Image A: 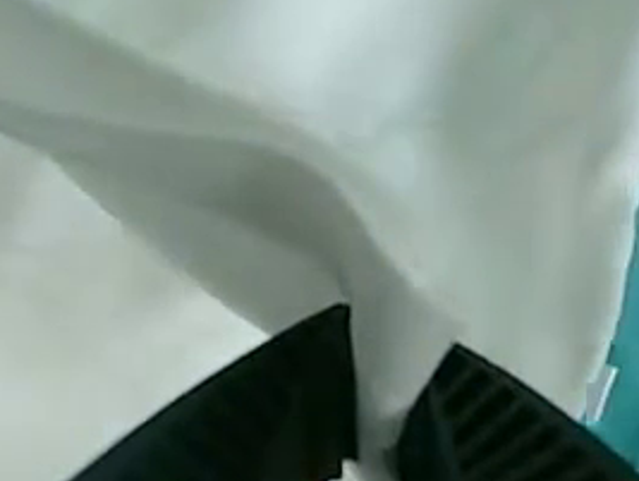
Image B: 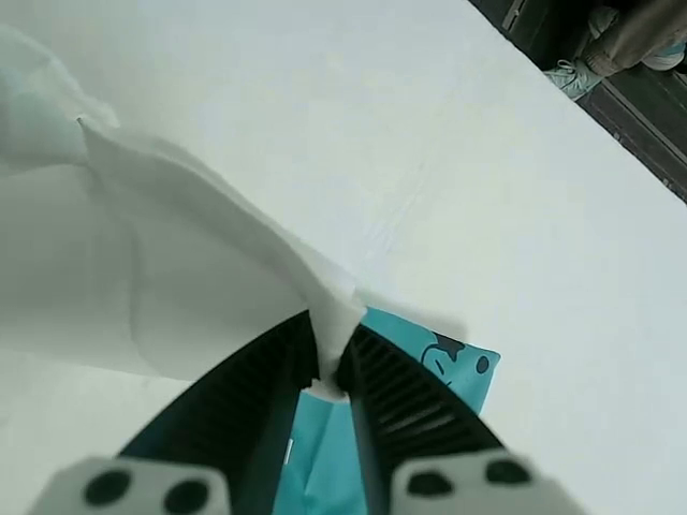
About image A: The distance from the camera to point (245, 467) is 0.091 meters.
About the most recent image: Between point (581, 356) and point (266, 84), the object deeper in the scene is point (581, 356).
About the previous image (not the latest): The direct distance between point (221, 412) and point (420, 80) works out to 0.098 meters.
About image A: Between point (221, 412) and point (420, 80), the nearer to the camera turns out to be point (221, 412).
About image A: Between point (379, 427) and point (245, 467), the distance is 0.022 meters.
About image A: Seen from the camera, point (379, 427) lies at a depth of 0.110 meters.
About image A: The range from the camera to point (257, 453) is 0.093 meters.
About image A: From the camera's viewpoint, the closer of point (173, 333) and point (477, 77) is point (477, 77).
